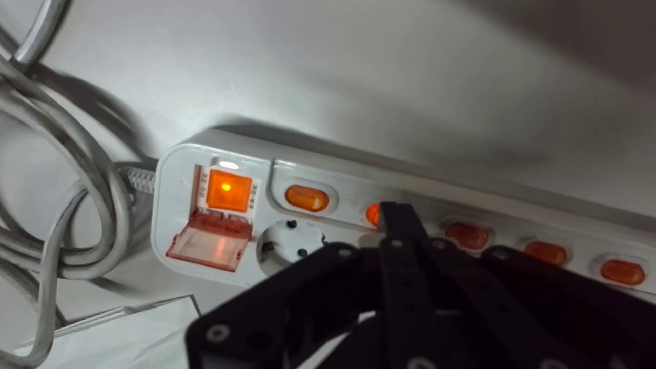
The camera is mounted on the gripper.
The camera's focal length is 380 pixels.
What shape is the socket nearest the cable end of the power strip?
The socket is round.

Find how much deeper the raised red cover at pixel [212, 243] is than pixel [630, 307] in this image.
8.9cm

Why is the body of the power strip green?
It's white, not green.

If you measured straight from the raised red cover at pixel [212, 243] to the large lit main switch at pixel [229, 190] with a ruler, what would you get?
2.7cm

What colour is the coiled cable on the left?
The coiled cable is grey.

